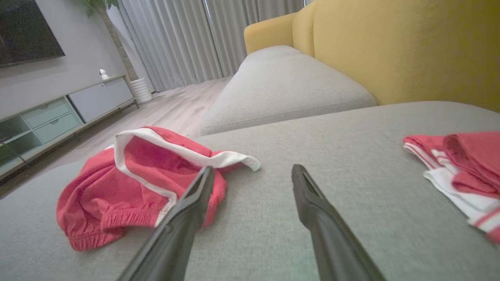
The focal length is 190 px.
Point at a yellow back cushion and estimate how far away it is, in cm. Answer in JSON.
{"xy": [415, 47], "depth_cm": 41.3}
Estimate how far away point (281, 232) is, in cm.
17.7
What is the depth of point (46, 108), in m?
1.66
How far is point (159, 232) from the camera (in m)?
0.07
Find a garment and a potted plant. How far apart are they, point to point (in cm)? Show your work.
Garment: pixel (131, 182), depth ≈ 21.8 cm
Potted plant: pixel (139, 85), depth ≈ 294.6 cm
Difference across the image ≈ 194.4 cm
Depth difference = 294.6 − 21.8 = 272.8 cm
Straight-line distance = √(difference across the image² + depth difference²) = √(194.4² + 272.8²) = 335.0 cm
